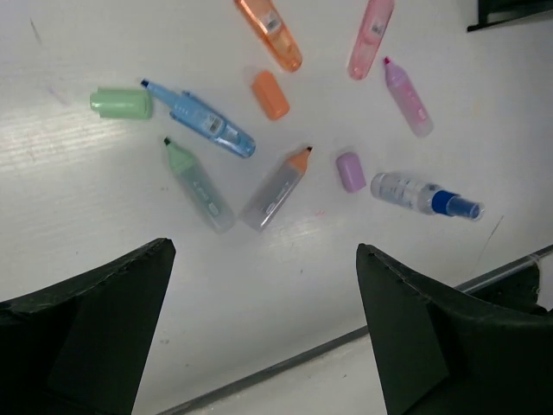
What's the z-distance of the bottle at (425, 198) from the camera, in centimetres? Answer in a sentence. The distance from the camera to the bottle at (425, 198) is 32.4cm.
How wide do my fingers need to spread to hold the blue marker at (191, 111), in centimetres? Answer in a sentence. The blue marker at (191, 111) is roughly 2.5cm across.
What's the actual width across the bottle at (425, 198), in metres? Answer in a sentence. The bottle at (425, 198) has a width of 0.030m.
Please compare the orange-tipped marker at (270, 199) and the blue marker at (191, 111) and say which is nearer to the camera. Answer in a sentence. Between the orange-tipped marker at (270, 199) and the blue marker at (191, 111), the lens is nearest to the blue marker.
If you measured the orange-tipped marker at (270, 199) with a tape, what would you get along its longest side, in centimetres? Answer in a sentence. A ruler laid along the orange-tipped marker at (270, 199) would read about 10.2cm.
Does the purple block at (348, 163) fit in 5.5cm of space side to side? Yes.
